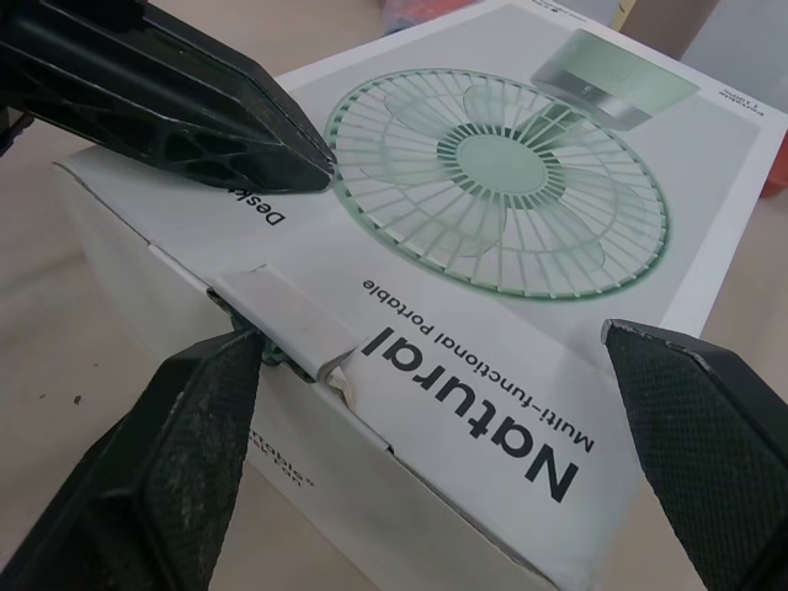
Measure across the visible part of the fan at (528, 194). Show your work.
True span ≈ 10.3 cm
Edge pixels: (328, 130), (665, 238)
Span in the image = √((665 − 328)² + (238 − 130)²) = 354 px
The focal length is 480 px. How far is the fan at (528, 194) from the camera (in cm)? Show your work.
Depth = focal length × true span / span in the image = 480 × 10.3 / 354 = 14.0 cm
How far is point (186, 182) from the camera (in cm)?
12.1
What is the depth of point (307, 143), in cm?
12.2
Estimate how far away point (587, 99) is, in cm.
18.3
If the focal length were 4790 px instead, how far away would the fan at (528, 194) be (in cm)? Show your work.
Depth = focal length × true span / span in the image = 4790 × 10.3 / 354 = 139.4 cm
